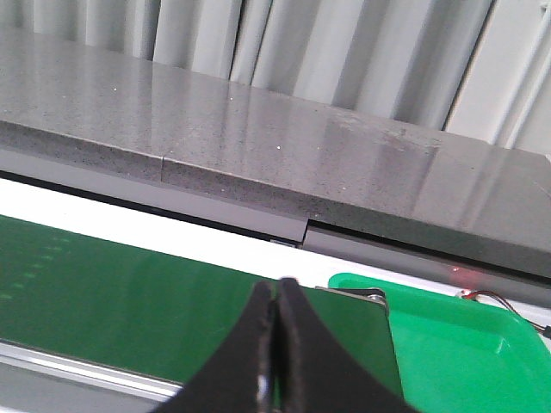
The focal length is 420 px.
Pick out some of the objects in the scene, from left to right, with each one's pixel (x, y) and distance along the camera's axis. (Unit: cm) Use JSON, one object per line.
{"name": "dark green board", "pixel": [100, 301], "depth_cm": 36.5}
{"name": "green plastic tray", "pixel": [454, 354], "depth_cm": 50.4}

